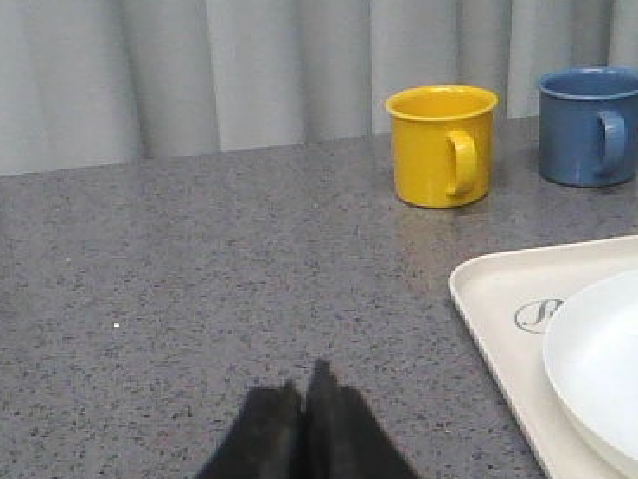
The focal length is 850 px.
Roughly how far is pixel <213, 35> from pixel <393, 291> in the actual scene? No need to be exact. Tell me briefly. Estimated: 313 millimetres.
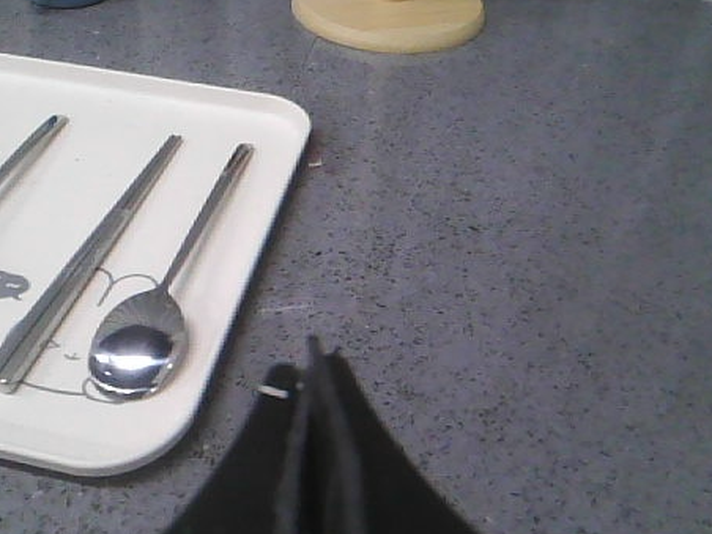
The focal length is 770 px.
Roughly how far is pixel <35, 369> from pixel <449, 174> in the actual scene? No need to be exact. Tell me briefly. Estimated: 240 millimetres.
